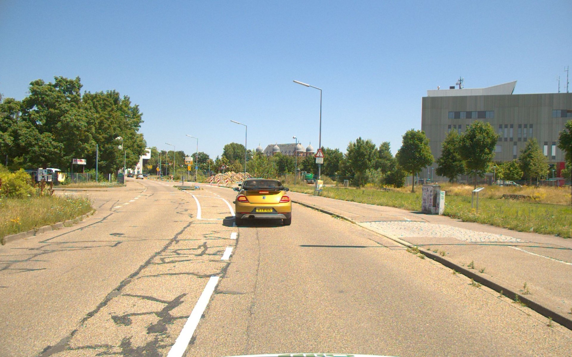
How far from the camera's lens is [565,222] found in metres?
15.5

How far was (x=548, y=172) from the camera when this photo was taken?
5929cm

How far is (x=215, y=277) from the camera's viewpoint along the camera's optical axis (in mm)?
7469

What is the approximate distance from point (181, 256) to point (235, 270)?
1.85 metres

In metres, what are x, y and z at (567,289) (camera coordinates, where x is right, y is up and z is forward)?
(3.67, -1.43, 6.38)

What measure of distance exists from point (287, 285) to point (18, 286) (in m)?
3.93

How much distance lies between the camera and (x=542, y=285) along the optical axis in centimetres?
669

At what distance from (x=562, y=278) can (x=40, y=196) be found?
79.0ft

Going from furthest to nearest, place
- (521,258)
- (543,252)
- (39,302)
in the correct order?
(543,252) → (521,258) → (39,302)

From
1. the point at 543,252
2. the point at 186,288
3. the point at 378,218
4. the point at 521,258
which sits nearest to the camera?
the point at 186,288

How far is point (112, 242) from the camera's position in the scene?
37.7 ft

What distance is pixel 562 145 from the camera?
31.8 metres

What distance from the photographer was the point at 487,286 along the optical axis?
699 centimetres

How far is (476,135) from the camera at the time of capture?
141 feet

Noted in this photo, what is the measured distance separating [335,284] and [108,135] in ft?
167

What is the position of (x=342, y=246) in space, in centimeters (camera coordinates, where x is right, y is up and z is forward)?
(117, -153, 1091)

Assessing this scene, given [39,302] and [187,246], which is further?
[187,246]

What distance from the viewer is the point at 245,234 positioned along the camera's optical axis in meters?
13.2

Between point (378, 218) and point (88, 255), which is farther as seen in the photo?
point (378, 218)

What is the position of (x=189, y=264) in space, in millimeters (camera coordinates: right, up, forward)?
(-1816, -1513, 8586)

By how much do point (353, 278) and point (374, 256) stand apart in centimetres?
223

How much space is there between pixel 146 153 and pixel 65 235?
67997mm
